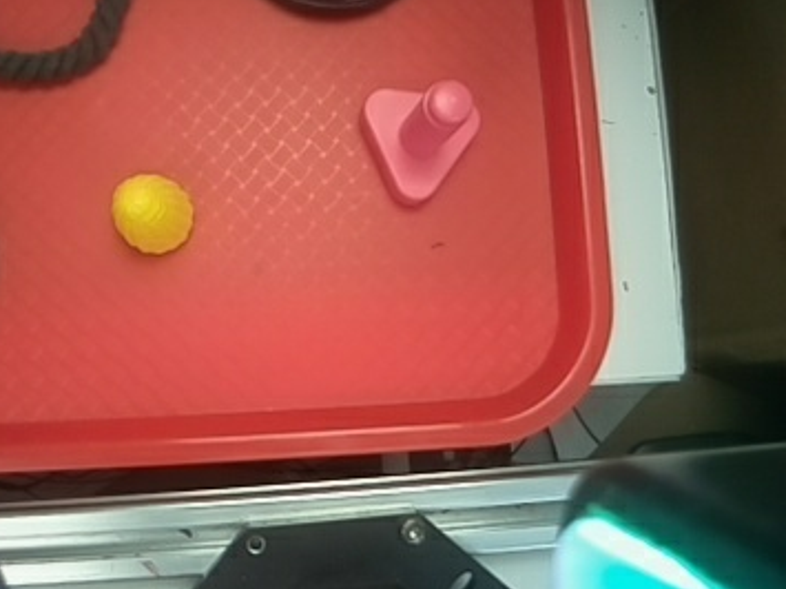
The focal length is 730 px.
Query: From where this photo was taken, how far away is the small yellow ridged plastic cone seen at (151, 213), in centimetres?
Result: It's roughly 28.1cm from the lens.
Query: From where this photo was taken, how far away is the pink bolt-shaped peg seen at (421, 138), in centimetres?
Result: It's roughly 28.2cm from the lens.
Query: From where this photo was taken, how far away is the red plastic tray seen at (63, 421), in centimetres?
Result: It's roughly 29.8cm from the lens.
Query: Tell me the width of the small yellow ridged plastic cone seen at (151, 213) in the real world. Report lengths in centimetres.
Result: Close to 3.1cm.
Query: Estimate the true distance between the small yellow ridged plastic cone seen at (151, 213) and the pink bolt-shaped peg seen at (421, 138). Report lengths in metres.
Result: 0.108m
